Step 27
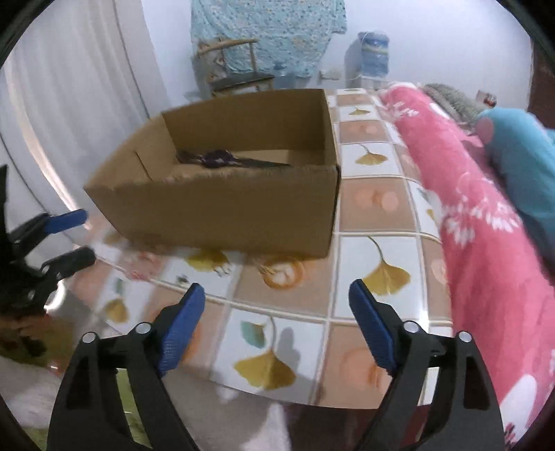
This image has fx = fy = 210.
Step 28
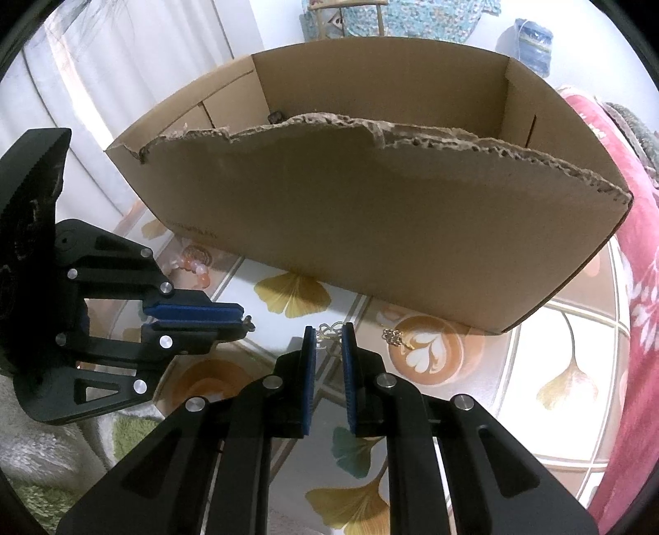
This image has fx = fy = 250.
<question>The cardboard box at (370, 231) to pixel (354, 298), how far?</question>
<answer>Looks like 6.7 cm.</answer>
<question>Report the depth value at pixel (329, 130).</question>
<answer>6.1 cm, roughly.</answer>
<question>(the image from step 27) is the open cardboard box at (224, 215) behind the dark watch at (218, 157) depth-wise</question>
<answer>no</answer>
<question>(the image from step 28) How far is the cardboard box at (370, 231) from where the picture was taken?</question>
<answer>9.5 cm from the camera.</answer>
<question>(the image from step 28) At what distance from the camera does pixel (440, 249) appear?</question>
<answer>Maybe 8.7 cm.</answer>
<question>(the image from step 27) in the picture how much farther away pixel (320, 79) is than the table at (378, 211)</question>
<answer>That's about 127.0 cm.</answer>
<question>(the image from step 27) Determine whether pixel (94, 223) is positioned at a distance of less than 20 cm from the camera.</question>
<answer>no</answer>
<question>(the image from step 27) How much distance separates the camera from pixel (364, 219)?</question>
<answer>I'd estimate 23.8 cm.</answer>
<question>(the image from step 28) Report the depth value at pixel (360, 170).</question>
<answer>I'd say 7.1 cm.</answer>
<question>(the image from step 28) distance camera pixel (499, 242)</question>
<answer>6.9 cm, roughly.</answer>
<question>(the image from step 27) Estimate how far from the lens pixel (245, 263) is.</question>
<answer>The camera is 22.7 cm from pixel (245, 263).</answer>
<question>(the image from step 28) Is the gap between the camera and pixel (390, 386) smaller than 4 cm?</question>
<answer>no</answer>
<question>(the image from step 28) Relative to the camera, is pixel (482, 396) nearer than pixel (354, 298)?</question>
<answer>yes</answer>
